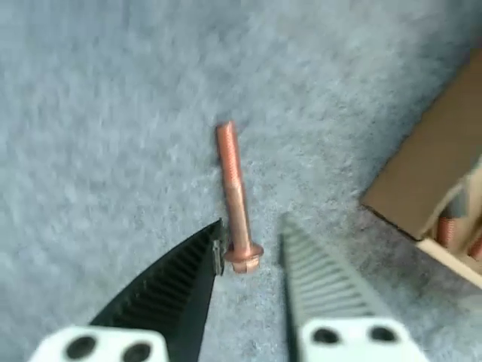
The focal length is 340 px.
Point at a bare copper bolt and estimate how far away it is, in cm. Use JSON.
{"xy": [243, 253], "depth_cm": 18.3}
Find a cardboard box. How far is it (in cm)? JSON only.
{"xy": [434, 162], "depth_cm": 16.0}
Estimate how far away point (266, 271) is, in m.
0.190
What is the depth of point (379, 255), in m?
0.198
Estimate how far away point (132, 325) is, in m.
0.082
